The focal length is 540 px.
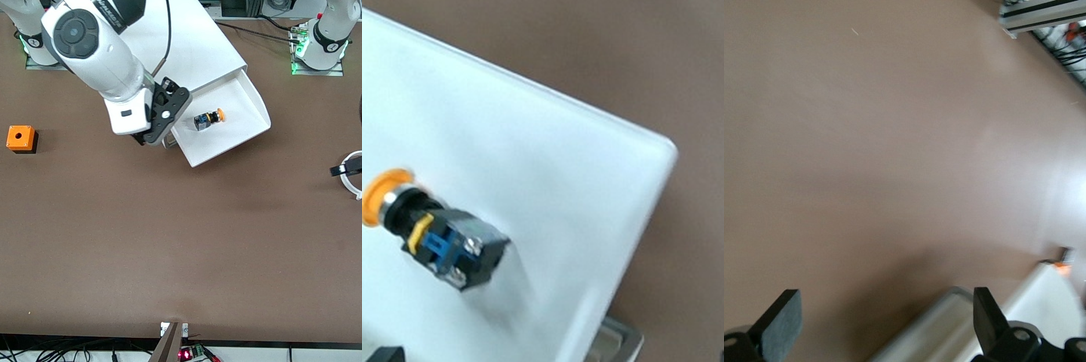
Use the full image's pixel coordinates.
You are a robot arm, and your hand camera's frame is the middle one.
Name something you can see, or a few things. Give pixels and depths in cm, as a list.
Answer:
- button (435,236): 29.5 cm

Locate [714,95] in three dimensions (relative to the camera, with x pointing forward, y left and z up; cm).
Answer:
(46.5, -15.5, 7.6)

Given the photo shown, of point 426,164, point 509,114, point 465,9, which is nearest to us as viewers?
point 509,114

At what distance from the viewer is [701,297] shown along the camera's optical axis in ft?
1.543

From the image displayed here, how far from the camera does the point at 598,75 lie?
50.8cm

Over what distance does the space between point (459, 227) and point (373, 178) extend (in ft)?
0.204

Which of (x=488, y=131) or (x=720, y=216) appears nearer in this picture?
(x=488, y=131)

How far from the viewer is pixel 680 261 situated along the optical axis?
478mm

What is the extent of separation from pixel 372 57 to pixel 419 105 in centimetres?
4.8

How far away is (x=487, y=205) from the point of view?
12.62 inches

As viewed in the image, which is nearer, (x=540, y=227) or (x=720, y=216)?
(x=540, y=227)

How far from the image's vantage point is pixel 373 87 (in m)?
0.352

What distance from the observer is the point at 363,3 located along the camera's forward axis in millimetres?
618

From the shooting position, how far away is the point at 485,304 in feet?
1.053

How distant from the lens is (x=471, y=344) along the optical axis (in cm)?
32.4

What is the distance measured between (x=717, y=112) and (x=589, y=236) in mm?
232

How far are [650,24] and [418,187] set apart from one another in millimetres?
283

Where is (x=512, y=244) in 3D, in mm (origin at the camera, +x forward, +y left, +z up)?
(314, 17, -36)
